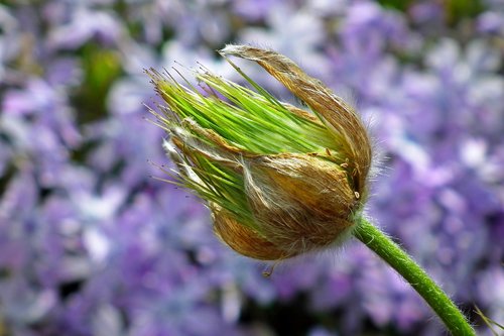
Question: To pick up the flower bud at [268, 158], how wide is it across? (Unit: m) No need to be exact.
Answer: That'd be about 0.02 m.

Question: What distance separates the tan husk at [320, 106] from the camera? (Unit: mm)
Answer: Its depth is about 183 mm.

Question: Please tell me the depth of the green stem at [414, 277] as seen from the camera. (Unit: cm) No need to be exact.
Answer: Maybe 17 cm.

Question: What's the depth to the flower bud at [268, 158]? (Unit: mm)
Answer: About 176 mm from the camera.

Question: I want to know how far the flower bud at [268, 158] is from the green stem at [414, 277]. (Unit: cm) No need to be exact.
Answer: roughly 2 cm

